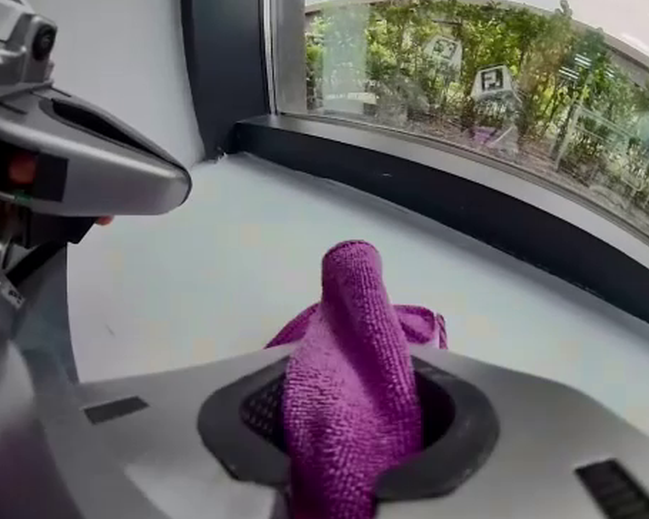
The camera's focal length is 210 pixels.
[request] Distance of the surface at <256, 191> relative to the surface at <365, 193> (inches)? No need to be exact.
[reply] 5in
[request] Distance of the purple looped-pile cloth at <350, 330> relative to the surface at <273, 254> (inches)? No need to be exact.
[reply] 5in
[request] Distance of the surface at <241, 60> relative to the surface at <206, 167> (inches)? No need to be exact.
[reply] 7in
